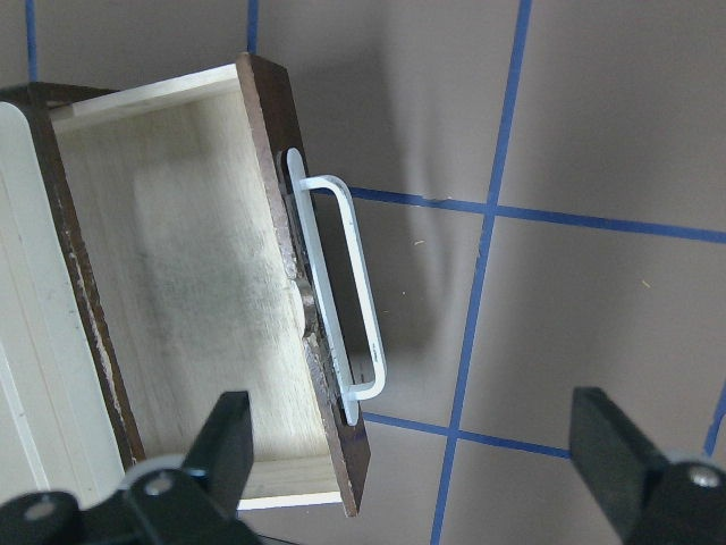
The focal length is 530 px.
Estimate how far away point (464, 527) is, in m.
0.571
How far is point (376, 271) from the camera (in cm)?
51.1
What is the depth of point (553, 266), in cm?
47.9
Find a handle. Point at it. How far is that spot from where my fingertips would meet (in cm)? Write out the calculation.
Where the fingertips would meet: pixel (409, 399), depth ~ 15.9 cm
Handle: pixel (354, 392), depth ~ 37.3 cm
Ahead = object depth - fingertip depth = 37.3 - 15.9 = 21.4 cm
Right of the fingertips ~ -2.4 cm
Down from the fingertips ~ 4.7 cm
Total distance = sqrt(ahead**2 + right**2 + down**2) = sqrt(21.4**2 + (-2.4)**2 + 4.7**2) = 22.0 cm
